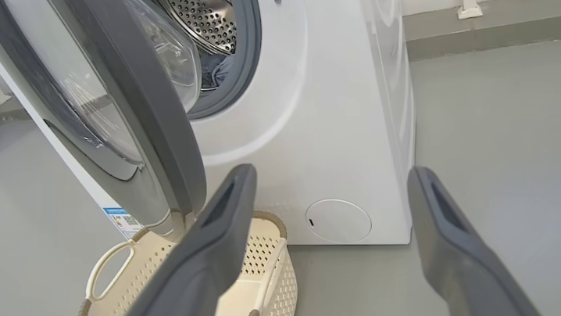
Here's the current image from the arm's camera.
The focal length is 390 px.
At what distance from the camera does the round white cap at <337, 220> appear?
(a) 8.9 in (b) 14.5 in (c) 23.6 in
(c) 23.6 in
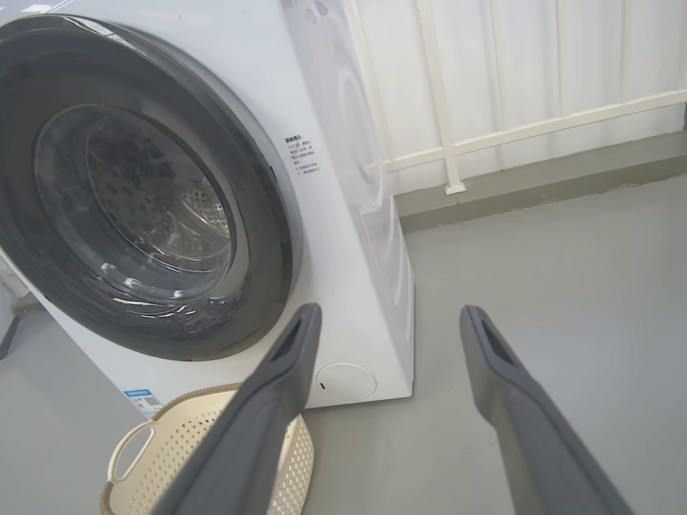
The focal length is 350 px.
At what distance from the camera does the white railing at <564, 119> appear?
(a) 39.7 in (b) 19.9 in
(a) 39.7 in
